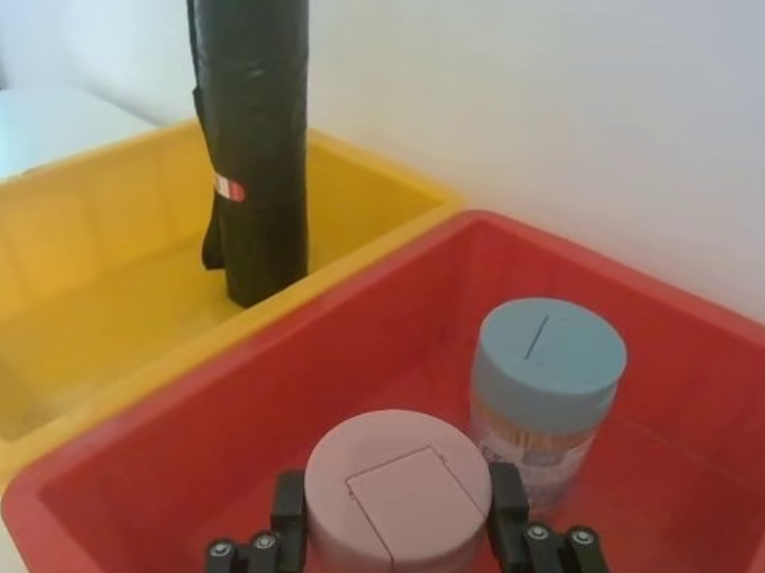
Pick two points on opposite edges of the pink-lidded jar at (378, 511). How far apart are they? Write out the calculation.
Actual span ≈ 4.7 cm
Opposite edges: (308, 515), (489, 506)
Span in the image = √((489 − 308)² + (515 − 506)²) = 181 px
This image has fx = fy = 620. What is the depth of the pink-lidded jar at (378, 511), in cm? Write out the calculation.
Distance from the camera = focal length × actual span ÷ span in the image = 620 × 4.7 ÷ 181 = 16.1 cm
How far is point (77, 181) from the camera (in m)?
0.319
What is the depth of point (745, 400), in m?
0.245
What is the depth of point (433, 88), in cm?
33.6
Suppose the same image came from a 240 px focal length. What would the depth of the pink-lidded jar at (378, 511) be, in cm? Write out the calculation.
Distance from the camera = focal length × actual span ÷ span in the image = 240 × 4.7 ÷ 181 = 6.2 cm
